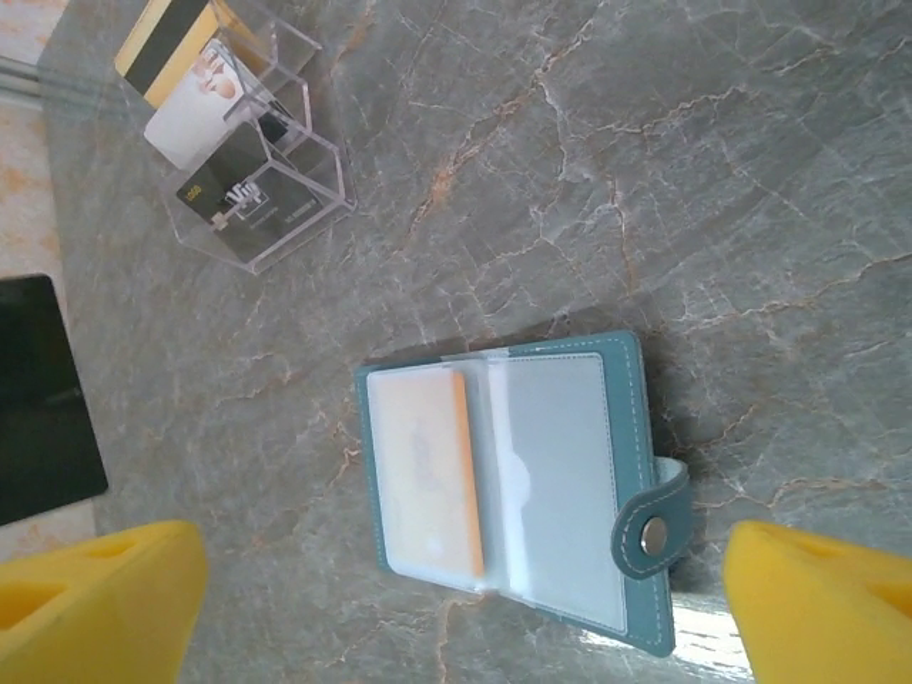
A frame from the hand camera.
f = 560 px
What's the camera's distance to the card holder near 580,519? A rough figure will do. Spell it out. Twenty centimetres
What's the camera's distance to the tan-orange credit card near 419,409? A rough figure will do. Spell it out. Twenty-four centimetres
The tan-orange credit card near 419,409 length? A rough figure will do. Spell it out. Nine centimetres
